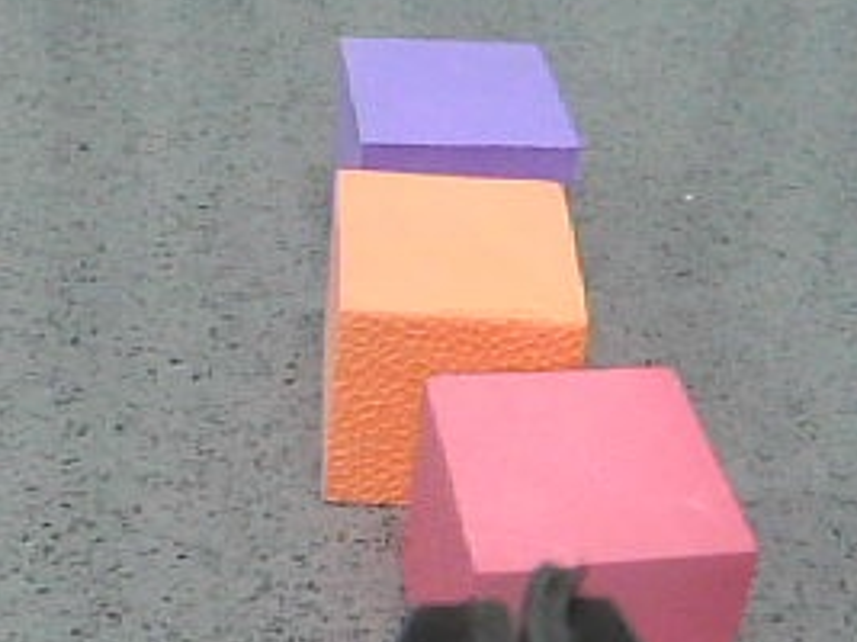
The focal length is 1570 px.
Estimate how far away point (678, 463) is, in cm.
32.7
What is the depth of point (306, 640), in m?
0.35
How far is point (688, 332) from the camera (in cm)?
46.6
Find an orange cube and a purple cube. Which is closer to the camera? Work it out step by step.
Orange cube: at (454, 268), depth ≈ 37.2 cm
Purple cube: at (431, 107), depth ≈ 43.4 cm
Compare the depths: 37.2 < 43.4
Answer: orange cube
